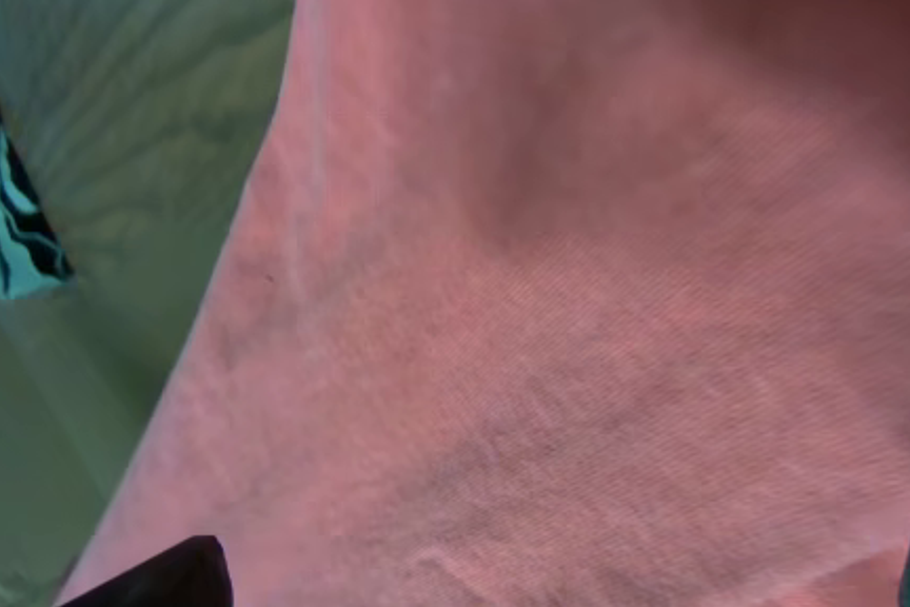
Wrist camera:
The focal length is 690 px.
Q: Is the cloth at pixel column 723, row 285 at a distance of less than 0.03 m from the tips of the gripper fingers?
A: no
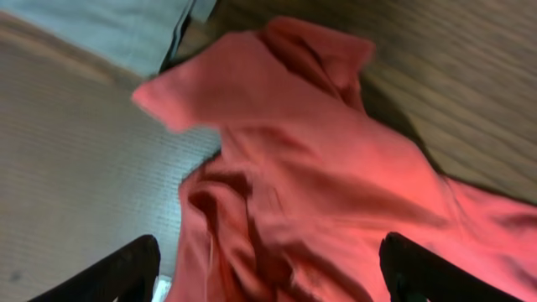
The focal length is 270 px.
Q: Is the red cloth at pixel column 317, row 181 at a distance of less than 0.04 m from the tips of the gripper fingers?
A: no
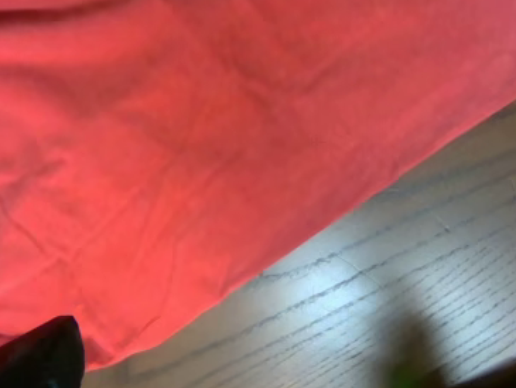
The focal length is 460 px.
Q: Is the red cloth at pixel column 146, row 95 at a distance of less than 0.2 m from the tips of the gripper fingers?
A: no
